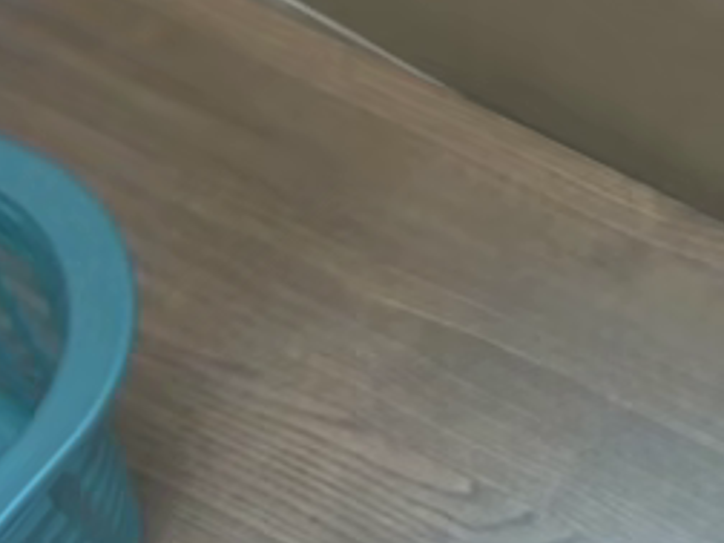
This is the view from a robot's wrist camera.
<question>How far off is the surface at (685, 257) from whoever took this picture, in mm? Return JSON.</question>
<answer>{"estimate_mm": 622}</answer>
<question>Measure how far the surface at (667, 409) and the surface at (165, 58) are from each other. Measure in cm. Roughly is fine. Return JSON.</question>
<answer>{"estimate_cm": 42}</answer>
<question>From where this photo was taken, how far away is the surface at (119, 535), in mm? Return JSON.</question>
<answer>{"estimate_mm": 454}</answer>
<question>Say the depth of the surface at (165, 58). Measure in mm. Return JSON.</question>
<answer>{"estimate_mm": 702}</answer>
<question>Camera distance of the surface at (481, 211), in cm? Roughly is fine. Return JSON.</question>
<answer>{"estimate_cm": 64}</answer>
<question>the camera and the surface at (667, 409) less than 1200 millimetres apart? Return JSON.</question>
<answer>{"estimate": true}</answer>
